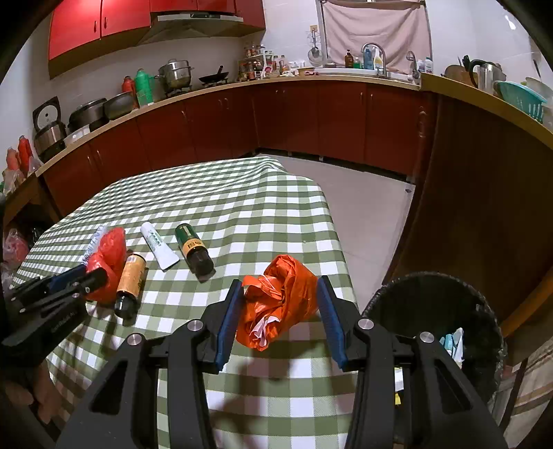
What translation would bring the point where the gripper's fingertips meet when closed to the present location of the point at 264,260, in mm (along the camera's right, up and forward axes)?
(-15, 11, 64)

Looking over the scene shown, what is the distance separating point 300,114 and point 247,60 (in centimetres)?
105.7

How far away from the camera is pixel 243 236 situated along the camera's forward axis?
8.74 inches

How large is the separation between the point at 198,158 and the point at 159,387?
1623mm

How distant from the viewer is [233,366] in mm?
122

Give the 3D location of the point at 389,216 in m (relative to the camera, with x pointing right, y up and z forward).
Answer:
(0.676, 0.103, 1.175)

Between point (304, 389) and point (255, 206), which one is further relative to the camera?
point (255, 206)

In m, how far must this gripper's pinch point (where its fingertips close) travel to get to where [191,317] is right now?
0.088

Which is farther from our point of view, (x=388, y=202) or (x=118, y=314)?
(x=388, y=202)

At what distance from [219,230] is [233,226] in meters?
0.019

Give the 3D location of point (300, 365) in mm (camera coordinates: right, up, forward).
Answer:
(14, -89, 122)

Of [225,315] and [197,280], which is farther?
[197,280]

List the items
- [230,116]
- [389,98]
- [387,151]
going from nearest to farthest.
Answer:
[389,98] → [387,151] → [230,116]

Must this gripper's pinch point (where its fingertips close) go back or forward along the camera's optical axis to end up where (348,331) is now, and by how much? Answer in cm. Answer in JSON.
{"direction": "back", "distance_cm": 5.6}

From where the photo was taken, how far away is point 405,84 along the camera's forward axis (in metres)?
0.955

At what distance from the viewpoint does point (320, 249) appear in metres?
0.200

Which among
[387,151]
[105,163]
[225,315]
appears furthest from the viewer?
[387,151]

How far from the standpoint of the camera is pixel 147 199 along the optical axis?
0.370m

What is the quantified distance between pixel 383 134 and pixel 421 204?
115.1cm

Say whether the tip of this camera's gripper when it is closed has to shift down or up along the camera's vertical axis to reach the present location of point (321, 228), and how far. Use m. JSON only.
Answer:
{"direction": "up", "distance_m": 0.041}

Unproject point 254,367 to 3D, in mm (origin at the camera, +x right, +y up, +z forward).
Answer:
(-16, -91, 122)

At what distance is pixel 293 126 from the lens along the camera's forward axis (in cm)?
168.1

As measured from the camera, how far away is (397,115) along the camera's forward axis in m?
1.147

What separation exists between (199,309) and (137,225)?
8.20 inches

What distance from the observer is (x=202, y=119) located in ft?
4.486

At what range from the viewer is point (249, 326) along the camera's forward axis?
10.6 cm

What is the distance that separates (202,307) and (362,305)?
0.781 metres
